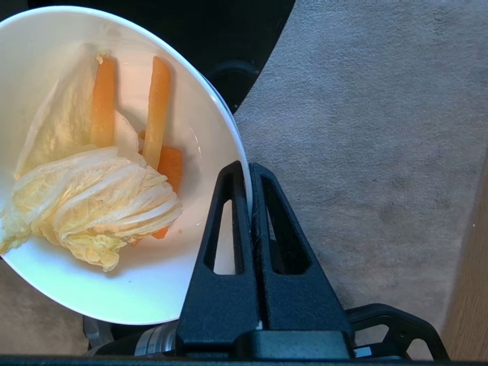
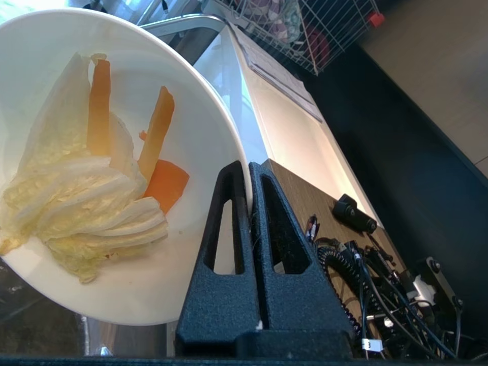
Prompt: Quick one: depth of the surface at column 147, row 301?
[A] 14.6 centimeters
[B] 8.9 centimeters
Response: [A] 14.6 centimeters

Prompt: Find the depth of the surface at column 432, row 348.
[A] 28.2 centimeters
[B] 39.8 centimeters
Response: [B] 39.8 centimeters

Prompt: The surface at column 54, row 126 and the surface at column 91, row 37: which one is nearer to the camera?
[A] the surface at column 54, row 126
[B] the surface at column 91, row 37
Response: [B] the surface at column 91, row 37

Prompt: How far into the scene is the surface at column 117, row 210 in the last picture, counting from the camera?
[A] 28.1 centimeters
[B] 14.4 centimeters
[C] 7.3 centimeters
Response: [B] 14.4 centimeters

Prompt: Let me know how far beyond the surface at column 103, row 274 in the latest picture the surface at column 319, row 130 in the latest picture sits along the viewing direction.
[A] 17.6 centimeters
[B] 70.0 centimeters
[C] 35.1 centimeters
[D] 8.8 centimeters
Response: [B] 70.0 centimeters

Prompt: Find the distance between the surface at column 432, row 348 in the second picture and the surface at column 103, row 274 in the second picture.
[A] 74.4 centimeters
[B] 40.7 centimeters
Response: [B] 40.7 centimeters

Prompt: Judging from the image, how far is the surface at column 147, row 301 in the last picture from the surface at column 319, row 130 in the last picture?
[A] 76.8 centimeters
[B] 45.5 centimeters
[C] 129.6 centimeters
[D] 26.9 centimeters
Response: [A] 76.8 centimeters

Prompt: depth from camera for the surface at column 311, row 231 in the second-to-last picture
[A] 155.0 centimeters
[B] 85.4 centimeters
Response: [B] 85.4 centimeters

